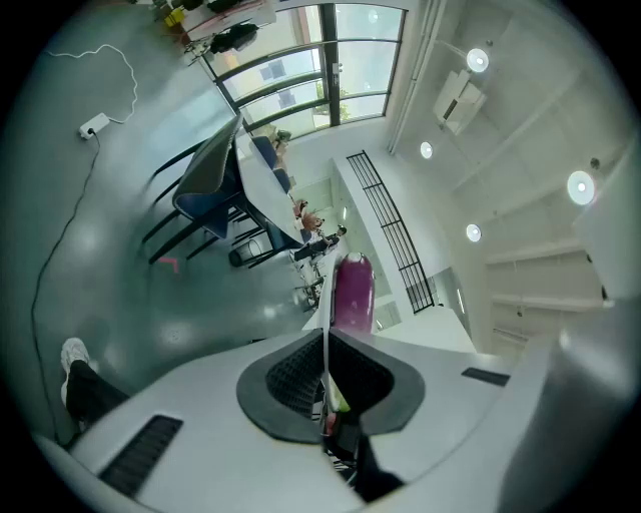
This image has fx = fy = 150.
Is the point at column 194, row 168 more remote from the camera than the point at column 264, row 283?
No

Is the point at column 447, row 331 more remote from the camera than the point at column 269, row 322?
Yes

Is the point at column 240, row 323 more remote from the camera than the point at column 446, row 313?
No

Depth reading at the point at column 322, row 173? No need to be exact. Reply in plain English.
The photo places the point at column 322, row 173 at a depth of 596cm.

